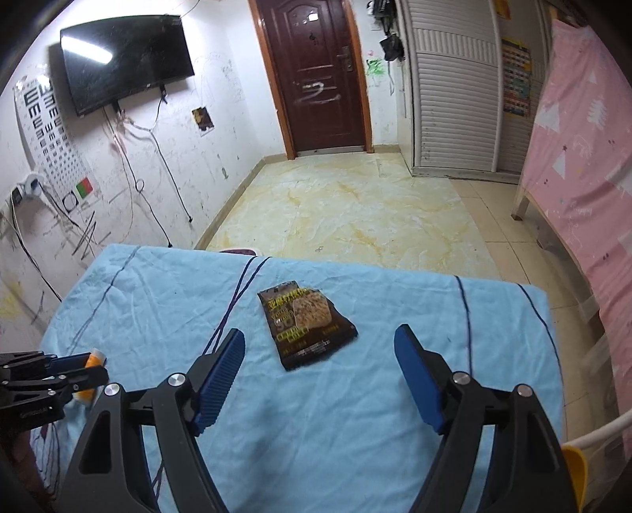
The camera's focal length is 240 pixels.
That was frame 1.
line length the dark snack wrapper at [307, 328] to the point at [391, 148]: 252.4 cm
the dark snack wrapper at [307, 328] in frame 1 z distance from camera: 13.9 cm
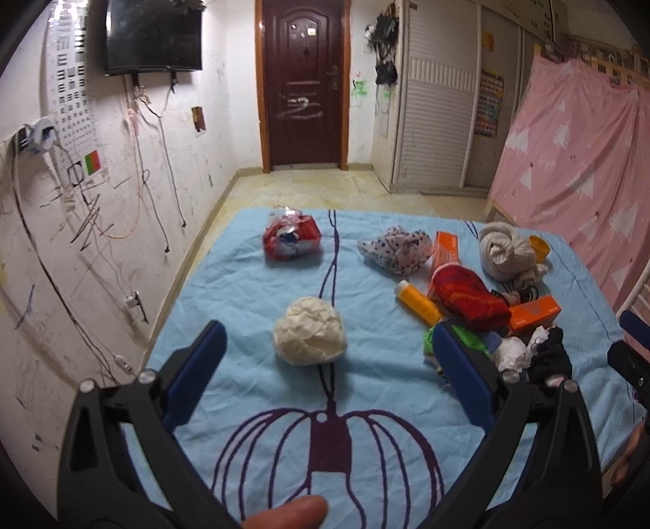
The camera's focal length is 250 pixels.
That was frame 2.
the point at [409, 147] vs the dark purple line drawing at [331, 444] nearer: The dark purple line drawing at [331, 444]
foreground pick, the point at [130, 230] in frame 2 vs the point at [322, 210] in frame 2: The point at [322, 210] in frame 2
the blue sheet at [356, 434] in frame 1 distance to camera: 10.2 cm
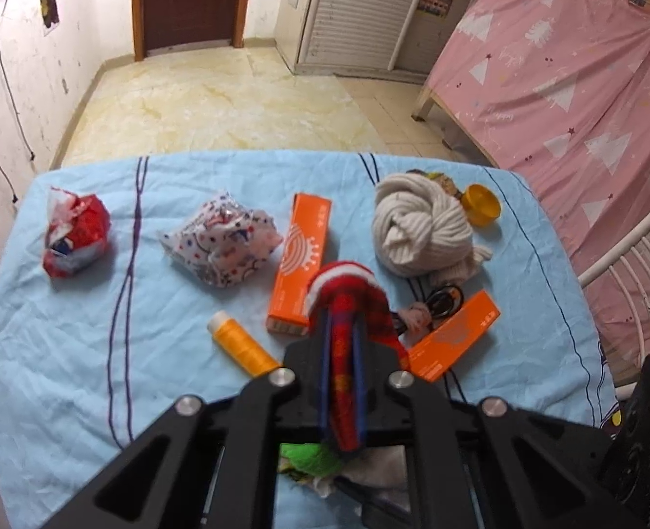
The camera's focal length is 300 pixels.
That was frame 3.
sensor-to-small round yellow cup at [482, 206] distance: 26.5 cm
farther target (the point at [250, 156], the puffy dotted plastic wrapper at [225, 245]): The point at [250, 156]
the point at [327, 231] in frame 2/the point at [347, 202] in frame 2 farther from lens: The point at [347, 202] in frame 2
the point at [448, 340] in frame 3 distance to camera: 17.1 cm
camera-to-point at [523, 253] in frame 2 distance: 21.8 cm
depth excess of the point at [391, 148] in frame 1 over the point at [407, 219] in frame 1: 77.7 cm
